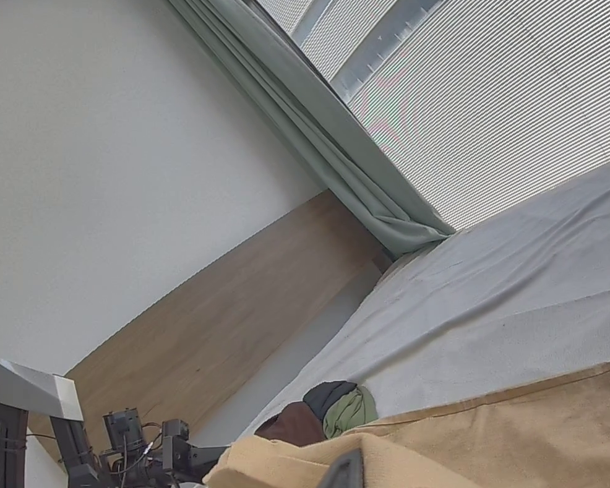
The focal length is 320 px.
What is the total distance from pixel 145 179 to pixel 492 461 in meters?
1.34

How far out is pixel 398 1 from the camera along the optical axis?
1.05 meters

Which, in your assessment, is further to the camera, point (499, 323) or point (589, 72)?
point (589, 72)

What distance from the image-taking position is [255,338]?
3.612 ft

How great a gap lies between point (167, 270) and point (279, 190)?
601 mm

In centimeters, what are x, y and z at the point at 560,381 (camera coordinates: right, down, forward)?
(28.8, 15.3, 27.1)

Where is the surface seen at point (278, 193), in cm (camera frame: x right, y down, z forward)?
(-11.8, -22.5, 144.6)

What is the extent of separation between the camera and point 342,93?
4.528 feet

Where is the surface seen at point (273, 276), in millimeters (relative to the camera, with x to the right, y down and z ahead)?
(-121, 121, 1239)

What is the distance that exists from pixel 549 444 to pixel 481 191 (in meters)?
1.13

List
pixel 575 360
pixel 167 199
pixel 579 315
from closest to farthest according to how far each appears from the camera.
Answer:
pixel 575 360 → pixel 579 315 → pixel 167 199

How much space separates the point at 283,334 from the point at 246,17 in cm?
138.1

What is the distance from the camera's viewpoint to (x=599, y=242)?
437 millimetres

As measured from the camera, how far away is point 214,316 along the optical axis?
1.08 m

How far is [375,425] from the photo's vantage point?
44.8 centimetres

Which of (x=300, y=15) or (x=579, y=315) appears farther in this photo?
(x=300, y=15)

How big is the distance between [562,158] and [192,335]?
1404 mm

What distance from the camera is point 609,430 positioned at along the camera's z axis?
0.18m

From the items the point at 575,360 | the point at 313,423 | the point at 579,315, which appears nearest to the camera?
the point at 575,360

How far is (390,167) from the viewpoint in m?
1.28

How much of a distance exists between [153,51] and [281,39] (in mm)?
662

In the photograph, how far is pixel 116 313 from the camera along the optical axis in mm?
976

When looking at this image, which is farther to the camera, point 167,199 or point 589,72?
point 167,199
